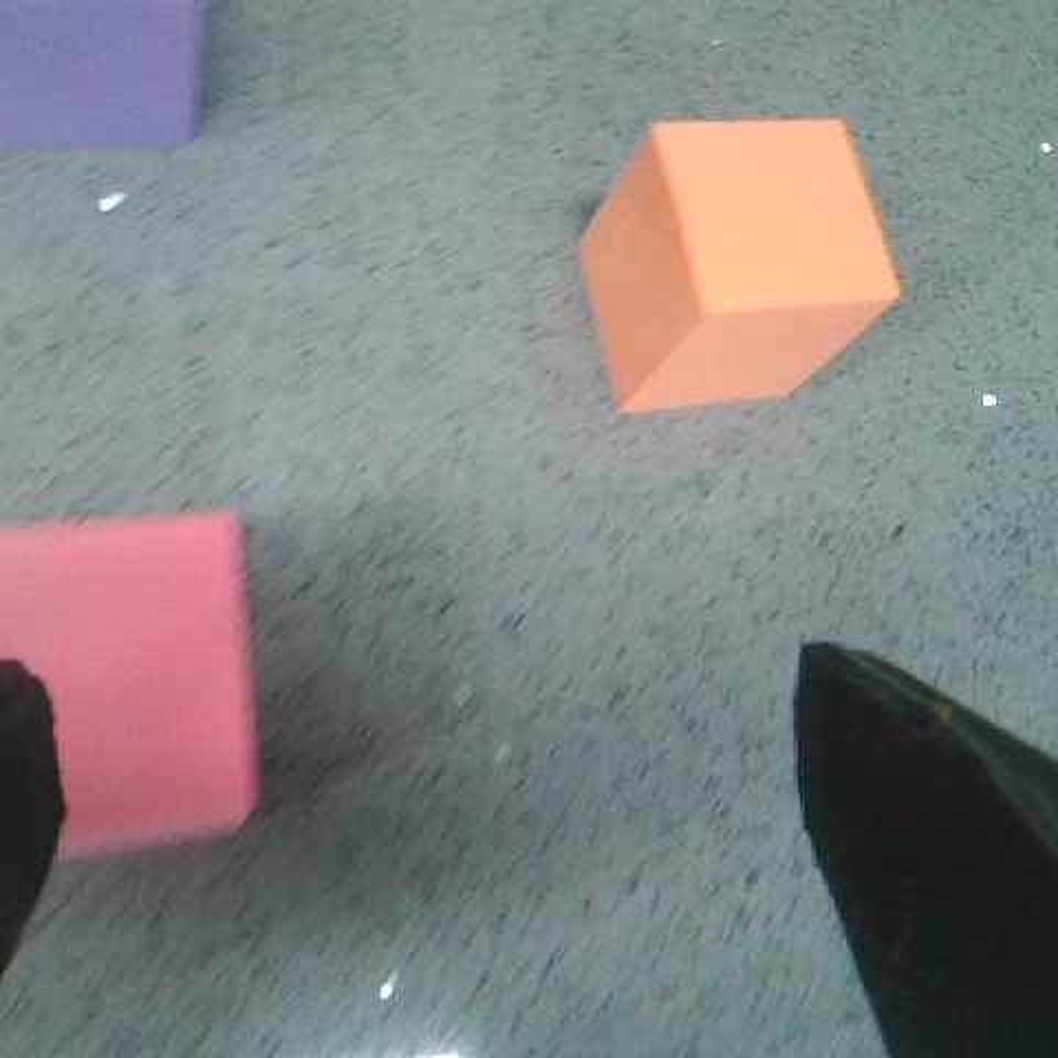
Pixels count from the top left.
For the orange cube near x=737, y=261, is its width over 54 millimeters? Yep.
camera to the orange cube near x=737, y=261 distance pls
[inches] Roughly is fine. 11 inches.
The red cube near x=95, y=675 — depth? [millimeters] 213 millimeters.
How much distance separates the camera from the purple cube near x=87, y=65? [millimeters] 293 millimeters.
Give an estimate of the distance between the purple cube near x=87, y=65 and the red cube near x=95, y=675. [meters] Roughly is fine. 0.17 meters.
